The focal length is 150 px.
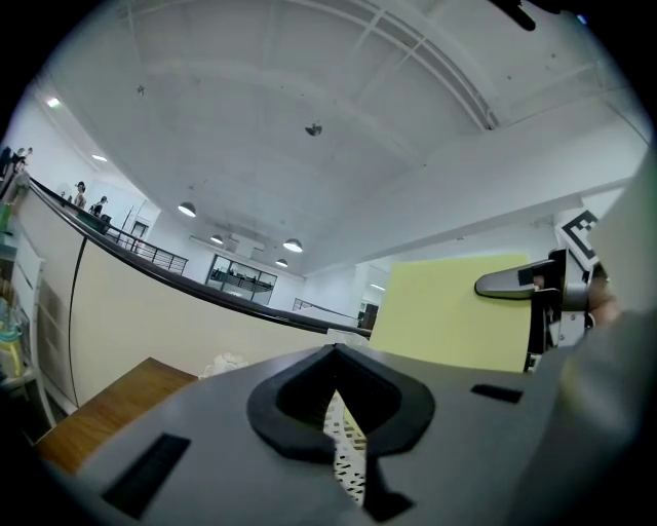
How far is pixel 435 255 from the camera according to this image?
334.7 cm

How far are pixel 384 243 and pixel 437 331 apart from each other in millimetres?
2397

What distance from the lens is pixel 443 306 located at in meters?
0.198

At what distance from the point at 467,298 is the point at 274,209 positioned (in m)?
4.872

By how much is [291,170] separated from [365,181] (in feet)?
5.212

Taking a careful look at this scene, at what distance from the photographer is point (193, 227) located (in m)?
5.329

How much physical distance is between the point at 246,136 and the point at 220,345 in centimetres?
349.0

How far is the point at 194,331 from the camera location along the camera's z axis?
36.3cm

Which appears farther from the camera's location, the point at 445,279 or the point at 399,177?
the point at 399,177

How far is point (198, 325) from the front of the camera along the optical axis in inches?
14.65

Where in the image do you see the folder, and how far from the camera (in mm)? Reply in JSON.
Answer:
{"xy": [451, 308], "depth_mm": 189}

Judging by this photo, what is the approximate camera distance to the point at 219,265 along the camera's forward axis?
19.647 feet

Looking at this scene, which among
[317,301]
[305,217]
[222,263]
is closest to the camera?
[305,217]

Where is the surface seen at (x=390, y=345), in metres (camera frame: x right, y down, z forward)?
(0.098, 0.134, 0.232)

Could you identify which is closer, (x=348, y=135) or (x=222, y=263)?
(x=348, y=135)

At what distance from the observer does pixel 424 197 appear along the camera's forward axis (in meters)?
1.901

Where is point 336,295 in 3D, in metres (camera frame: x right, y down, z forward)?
(0.135, 0.821, 4.165)

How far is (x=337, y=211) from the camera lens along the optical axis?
12.864 feet

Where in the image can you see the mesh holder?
[343,441]
